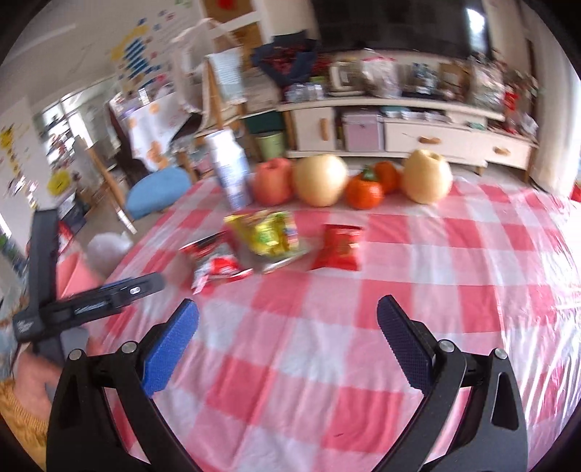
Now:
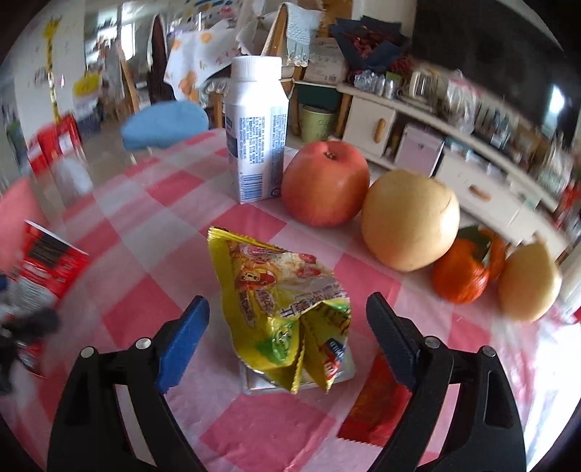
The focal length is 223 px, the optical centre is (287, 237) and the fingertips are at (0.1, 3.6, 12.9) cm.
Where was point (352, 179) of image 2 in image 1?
[284, 174]
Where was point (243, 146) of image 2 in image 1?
[228, 180]
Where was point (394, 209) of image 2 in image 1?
[304, 176]
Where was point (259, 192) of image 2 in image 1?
[243, 201]
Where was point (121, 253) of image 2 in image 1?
[180, 257]
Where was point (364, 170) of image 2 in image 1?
[286, 166]
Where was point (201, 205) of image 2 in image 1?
[215, 220]
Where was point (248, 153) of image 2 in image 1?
[231, 183]
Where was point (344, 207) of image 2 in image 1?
[286, 189]
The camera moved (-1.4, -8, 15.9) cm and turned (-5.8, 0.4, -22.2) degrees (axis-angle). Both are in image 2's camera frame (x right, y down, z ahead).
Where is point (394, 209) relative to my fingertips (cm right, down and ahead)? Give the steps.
Same point in image 1: (304, 176)
Lens distortion: too large to triangulate
Depth by eye ≈ 13.5 cm
Right of the camera ≈ 7.1 cm
Down from the camera ≈ -1.8 cm
From the fingertips = (right, down, depth) - fingertips = (7.1, -1.8, 13.5) - (0.1, 3.6, 12.9) = (7.0, -5.4, 0.6) cm
Between the fingers? no
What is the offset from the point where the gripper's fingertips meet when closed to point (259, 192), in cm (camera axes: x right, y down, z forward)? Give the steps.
Same point in image 1: (243, 201)
Lens distortion: small
Corrected for the turn = (243, 201) rotated by (5.8, -0.4, 22.2) degrees = (262, 163)
Parallax in y = 163 - 192 = -29 px
Pixels from centre = 163 - 237 = -74 px
Depth = (focal length · move down - pixels from centre · move ahead) / parallax = (223 · (-8) - (-74) · 15.9) / (-29) = (-1784 - (-1176.6)) / (-29) = -607.4 / (-29) = 20.9 cm
Right of the camera = (x - centre x) · depth / focal length = (259 - 287) · 20.9 / 223 = -2.6 cm
Down from the camera = (y - centre y) · depth / focal length = (192 - 237) · 20.9 / 223 = -4.2 cm
From the fingertips = (right, down, depth) - fingertips = (-2.6, -4.2, 20.9) - (0.1, 3.6, 12.9) = (-2.7, -7.8, 8.0) cm
Between the fingers? no
